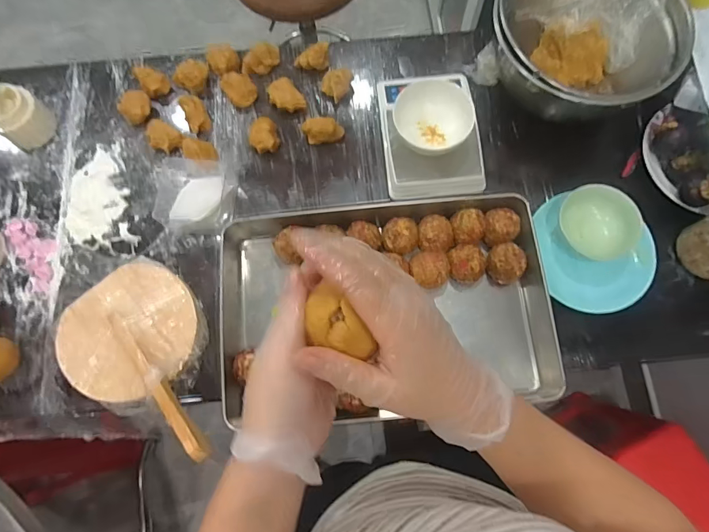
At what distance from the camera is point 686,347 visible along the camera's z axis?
0.931m

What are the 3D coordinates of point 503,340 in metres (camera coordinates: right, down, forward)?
(0.213, 0.107, 0.609)

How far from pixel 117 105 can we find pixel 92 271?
0.905 feet

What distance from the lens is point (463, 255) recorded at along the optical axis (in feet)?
1.977

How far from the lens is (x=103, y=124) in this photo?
0.733m

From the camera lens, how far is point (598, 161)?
2.487 feet

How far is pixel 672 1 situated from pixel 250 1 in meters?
0.943

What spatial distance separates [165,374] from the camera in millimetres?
584

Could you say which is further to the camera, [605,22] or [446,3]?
[446,3]

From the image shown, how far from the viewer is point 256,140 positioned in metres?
0.696

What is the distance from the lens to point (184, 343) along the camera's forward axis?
23.92 inches

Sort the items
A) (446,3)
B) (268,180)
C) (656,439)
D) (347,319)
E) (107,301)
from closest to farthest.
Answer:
(347,319), (107,301), (268,180), (656,439), (446,3)

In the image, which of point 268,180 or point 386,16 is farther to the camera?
point 386,16

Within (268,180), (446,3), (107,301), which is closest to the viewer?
(107,301)

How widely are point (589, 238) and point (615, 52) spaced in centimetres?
30.4

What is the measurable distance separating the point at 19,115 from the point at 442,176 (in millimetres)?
664

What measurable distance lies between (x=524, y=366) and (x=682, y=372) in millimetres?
663

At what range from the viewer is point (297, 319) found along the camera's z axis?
272 millimetres

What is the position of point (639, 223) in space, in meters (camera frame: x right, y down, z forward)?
(0.407, -0.060, 0.608)

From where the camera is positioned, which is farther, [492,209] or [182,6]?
[182,6]

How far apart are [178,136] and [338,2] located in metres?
0.696

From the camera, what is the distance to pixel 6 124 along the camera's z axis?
68.1 cm

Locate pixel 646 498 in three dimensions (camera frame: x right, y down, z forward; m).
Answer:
(0.218, 0.174, 0.314)
